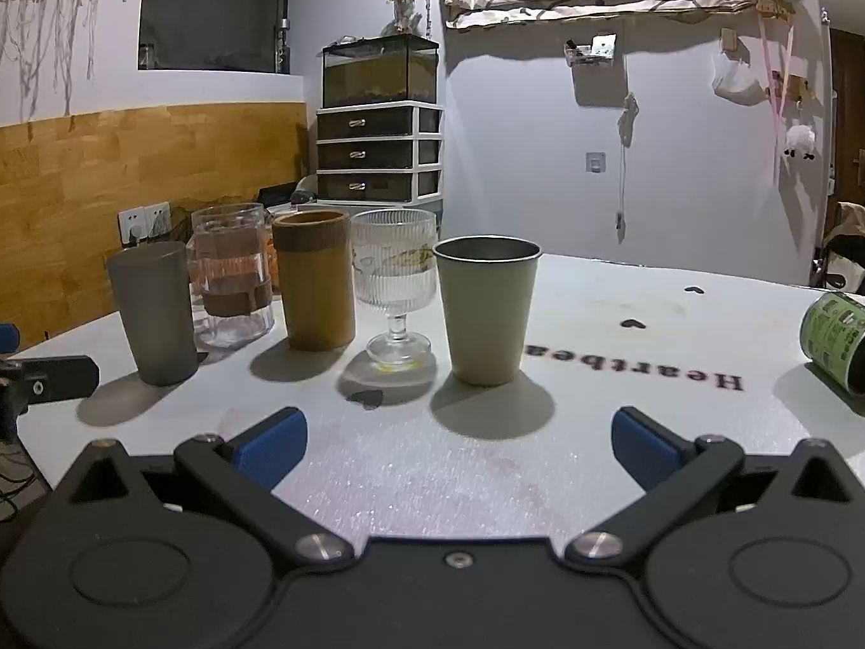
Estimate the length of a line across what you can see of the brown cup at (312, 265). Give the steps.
True size ≈ 13.3 cm
Edges: (310, 210), (317, 351)
Size in the image = √((317 − 310)² + (351 − 210)²) = 141 px
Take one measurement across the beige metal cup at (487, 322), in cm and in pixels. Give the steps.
True size ≈ 11.9 cm
Edges: (487, 236), (487, 385)
Size in the image = 385 − 236 = 149 px
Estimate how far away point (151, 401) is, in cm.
31.7
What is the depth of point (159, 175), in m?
1.07
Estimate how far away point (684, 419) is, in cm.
30.3
